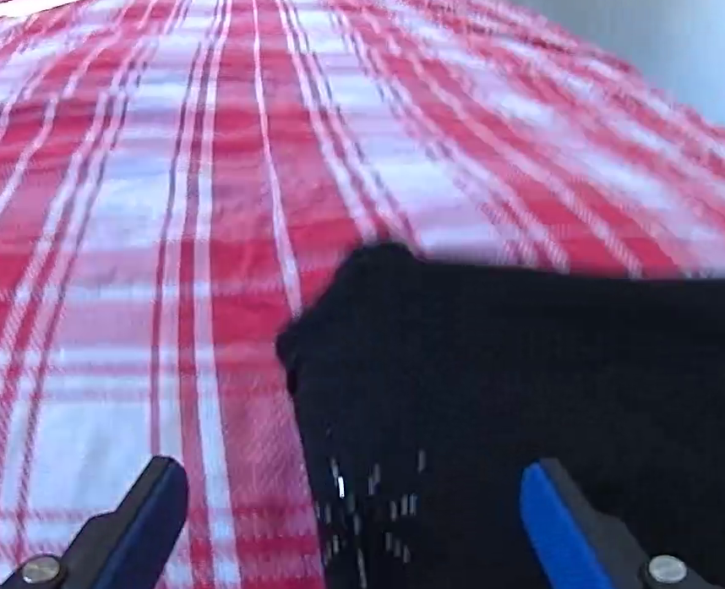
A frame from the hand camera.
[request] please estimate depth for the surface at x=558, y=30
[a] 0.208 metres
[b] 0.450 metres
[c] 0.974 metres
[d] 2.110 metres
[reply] [c] 0.974 metres
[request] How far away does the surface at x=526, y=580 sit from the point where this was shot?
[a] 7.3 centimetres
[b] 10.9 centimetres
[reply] [b] 10.9 centimetres
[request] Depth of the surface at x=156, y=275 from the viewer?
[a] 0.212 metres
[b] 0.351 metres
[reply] [a] 0.212 metres
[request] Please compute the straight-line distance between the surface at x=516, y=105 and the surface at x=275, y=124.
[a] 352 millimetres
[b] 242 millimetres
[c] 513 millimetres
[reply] [b] 242 millimetres
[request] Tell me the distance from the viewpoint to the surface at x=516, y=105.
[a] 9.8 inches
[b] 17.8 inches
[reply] [b] 17.8 inches
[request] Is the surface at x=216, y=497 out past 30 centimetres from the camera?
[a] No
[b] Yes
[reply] [a] No
